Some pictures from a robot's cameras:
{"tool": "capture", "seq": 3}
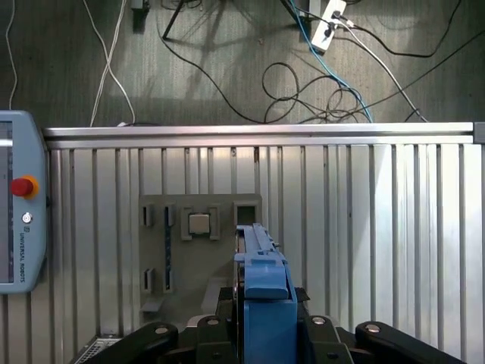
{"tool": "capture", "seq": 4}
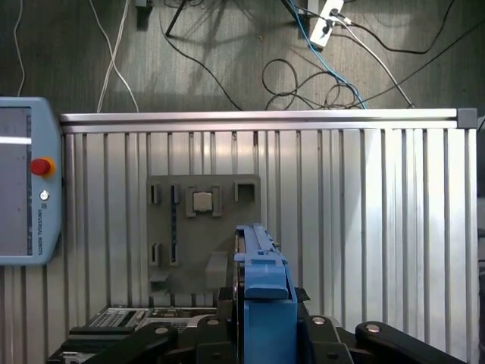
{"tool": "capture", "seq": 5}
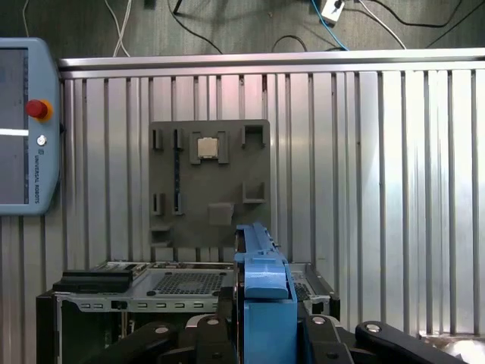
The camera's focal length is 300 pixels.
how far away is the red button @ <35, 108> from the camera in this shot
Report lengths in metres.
0.477
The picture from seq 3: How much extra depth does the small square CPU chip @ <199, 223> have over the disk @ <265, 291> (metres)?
0.379
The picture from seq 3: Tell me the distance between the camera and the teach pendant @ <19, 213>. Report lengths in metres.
0.480
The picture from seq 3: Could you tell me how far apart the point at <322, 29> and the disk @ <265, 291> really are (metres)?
1.468
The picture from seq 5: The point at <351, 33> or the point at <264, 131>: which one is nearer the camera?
point at <264, 131>
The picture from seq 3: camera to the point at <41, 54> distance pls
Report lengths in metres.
1.358
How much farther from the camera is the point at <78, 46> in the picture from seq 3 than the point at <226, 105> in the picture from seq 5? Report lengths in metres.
0.833
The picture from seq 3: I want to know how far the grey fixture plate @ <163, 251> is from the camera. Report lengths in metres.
0.508
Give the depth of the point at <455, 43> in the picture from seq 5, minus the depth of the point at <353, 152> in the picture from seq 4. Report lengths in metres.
0.785
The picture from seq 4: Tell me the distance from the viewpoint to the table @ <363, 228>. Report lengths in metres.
0.563
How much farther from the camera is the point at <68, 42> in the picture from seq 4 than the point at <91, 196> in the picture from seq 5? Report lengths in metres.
0.871
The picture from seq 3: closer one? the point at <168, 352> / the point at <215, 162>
point at <168, 352>
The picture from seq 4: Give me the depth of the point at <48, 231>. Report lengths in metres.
0.523
